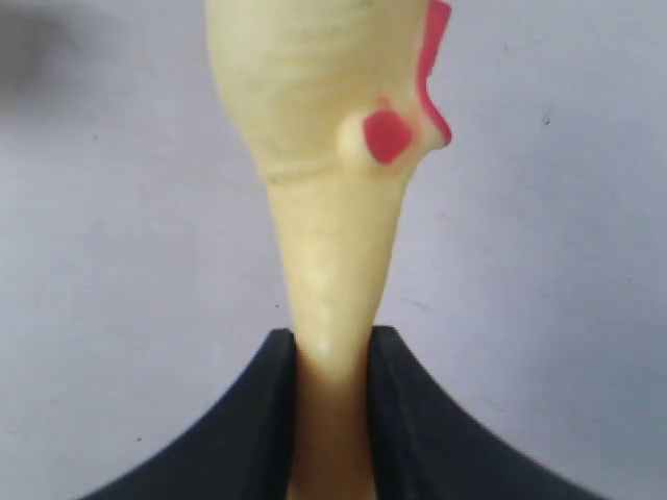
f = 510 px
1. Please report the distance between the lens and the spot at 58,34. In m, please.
0.215 metres
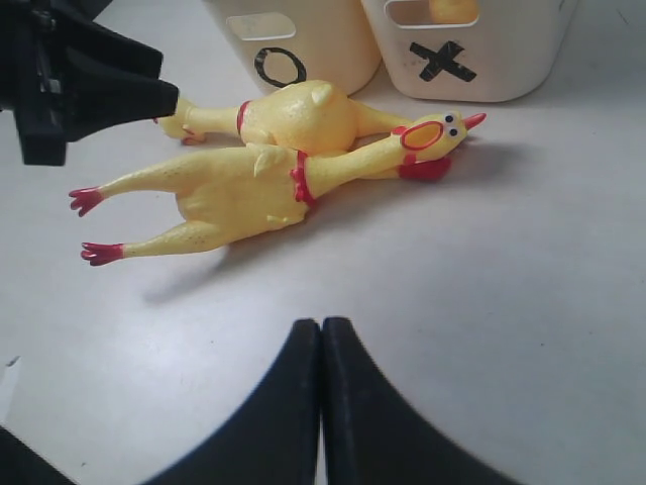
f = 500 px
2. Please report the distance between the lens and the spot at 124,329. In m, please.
0.473 metres
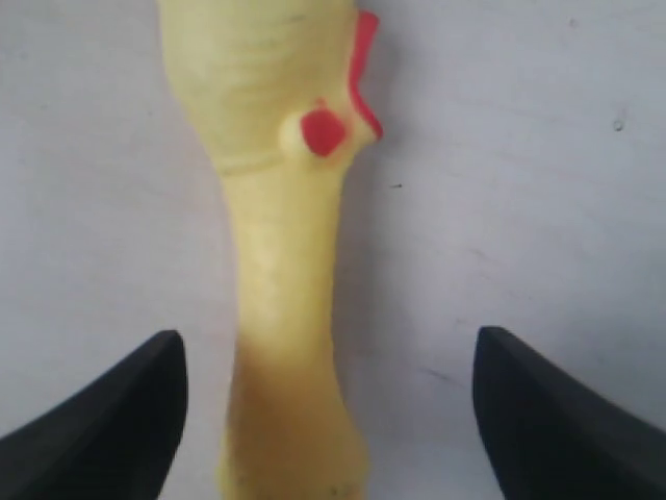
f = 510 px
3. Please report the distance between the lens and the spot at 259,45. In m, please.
0.117 metres
